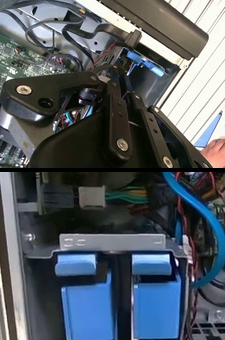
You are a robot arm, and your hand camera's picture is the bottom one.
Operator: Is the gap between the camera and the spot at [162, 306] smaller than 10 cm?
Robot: No
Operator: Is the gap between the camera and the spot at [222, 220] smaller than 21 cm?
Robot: No
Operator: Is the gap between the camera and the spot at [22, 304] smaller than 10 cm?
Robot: No
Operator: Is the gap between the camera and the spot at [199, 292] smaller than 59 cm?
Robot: Yes
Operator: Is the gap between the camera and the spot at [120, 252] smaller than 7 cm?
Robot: No
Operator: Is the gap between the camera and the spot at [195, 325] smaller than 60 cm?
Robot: Yes
